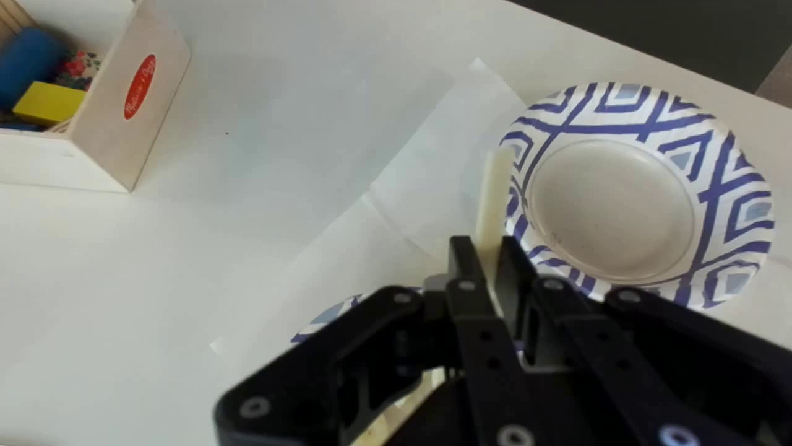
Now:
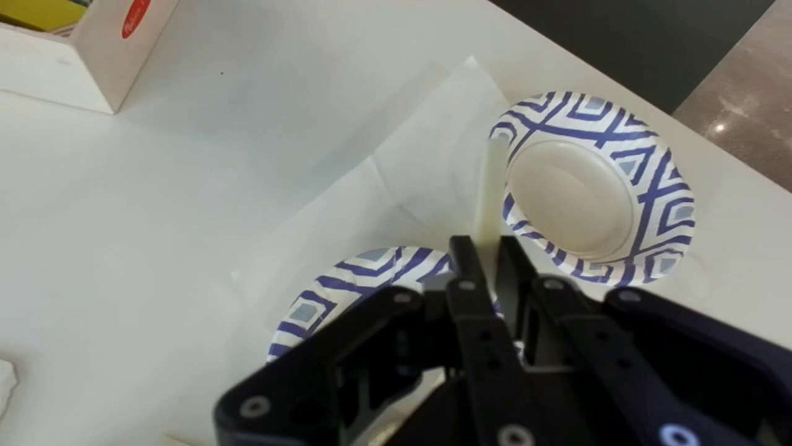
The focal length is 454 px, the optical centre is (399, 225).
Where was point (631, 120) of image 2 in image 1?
[677, 104]
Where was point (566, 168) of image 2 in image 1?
[603, 171]
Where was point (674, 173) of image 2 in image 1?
[741, 162]
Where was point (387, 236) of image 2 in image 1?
[392, 276]
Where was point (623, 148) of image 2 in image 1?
[672, 139]
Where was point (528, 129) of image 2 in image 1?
[548, 133]
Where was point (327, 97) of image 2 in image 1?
[328, 137]
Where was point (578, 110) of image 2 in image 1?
[607, 102]
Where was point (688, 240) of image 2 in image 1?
[766, 247]
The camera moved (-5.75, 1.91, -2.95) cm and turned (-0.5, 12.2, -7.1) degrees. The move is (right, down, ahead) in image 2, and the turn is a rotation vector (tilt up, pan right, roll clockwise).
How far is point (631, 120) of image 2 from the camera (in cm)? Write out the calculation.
Same point in image 1: (677, 104)
Lens distortion: small
With the camera's turn undone = (677, 104) rotated by (0.5, -12.2, 7.1) degrees = (570, 138)
Disparity in x = 570 - 631 = -61 px
Pixels from centre = 570 - 399 = 171 px
Depth = (focal length * move right - pixels from centre * move ahead) / disparity = (454 * (-5.75) - 171 * (-2.95)) / (-61) = (-2610.5 - (-504.45)) / (-61) = -2106.05 / (-61) = 34.5 cm
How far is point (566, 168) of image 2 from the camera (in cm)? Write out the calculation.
Same point in image 1: (603, 171)
Lens distortion: small
With the camera's turn undone = (603, 171) rotated by (0.5, -12.2, 7.1) degrees = (501, 189)
Disparity in x = 501 - 566 = -65 px
Pixels from centre = 501 - 399 = 102 px
Depth = (focal length * move right - pixels from centre * move ahead) / disparity = (454 * (-5.75) - 102 * (-2.95)) / (-65) = (-2610.5 - (-300.9)) / (-65) = -2309.6 / (-65) = 35.5 cm
